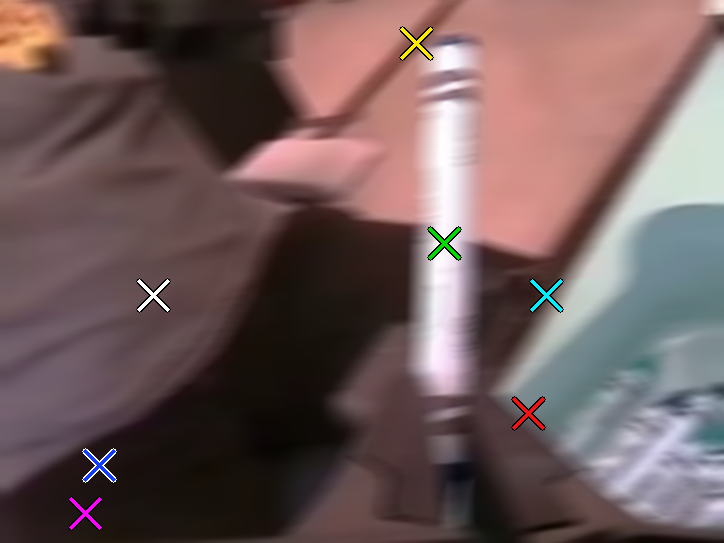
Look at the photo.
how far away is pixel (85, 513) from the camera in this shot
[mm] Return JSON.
{"result_mm": 470}
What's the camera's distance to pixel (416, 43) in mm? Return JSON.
{"result_mm": 2107}
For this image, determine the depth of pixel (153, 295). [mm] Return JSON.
{"result_mm": 499}
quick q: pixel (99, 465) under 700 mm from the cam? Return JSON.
{"result": true}
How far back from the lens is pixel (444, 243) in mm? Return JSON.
{"result_mm": 110}
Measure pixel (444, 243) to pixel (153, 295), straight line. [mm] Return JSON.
{"result_mm": 427}
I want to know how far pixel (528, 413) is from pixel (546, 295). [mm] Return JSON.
{"result_mm": 77}
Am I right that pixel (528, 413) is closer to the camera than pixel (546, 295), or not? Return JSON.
{"result": true}
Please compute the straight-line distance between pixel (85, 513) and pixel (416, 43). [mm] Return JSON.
{"result_mm": 1909}
